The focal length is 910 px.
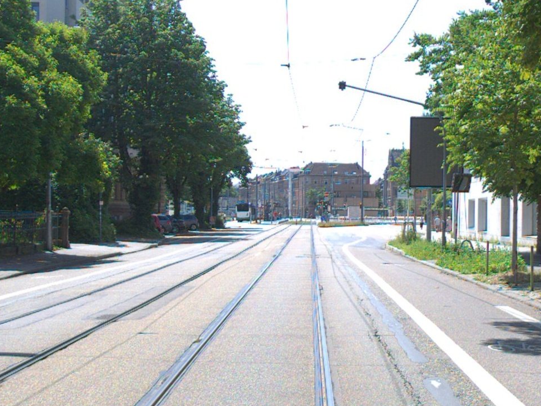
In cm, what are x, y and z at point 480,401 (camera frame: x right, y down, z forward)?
(181, 163, 767)

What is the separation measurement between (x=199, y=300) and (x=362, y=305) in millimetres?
3092

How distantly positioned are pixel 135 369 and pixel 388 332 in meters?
4.13

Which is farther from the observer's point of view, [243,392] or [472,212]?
[472,212]

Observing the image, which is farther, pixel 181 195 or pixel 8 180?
pixel 181 195

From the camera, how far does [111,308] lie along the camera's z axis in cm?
1543

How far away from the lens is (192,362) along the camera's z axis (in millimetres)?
9809

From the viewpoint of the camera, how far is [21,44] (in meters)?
32.9

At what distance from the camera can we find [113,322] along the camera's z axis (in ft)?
44.4

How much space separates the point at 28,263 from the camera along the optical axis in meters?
30.6

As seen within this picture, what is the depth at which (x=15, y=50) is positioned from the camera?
1226 inches

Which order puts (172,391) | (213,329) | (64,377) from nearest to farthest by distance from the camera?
(172,391), (64,377), (213,329)

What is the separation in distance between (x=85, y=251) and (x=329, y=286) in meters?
21.9

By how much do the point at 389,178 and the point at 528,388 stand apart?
39973 millimetres

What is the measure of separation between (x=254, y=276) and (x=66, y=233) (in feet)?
63.1

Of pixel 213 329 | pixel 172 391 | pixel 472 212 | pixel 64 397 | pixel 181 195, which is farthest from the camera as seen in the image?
pixel 181 195

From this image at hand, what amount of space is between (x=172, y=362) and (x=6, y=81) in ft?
74.0

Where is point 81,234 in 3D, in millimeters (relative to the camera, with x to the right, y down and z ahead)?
(-9770, 1580, 47649)

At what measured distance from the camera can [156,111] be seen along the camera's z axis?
58.5 meters

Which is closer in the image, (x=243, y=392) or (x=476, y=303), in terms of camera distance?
(x=243, y=392)

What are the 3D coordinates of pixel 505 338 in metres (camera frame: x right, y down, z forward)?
(3.13, 1.72, 11.85)

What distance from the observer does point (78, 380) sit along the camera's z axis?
8538 mm

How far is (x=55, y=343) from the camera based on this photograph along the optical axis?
1113 centimetres
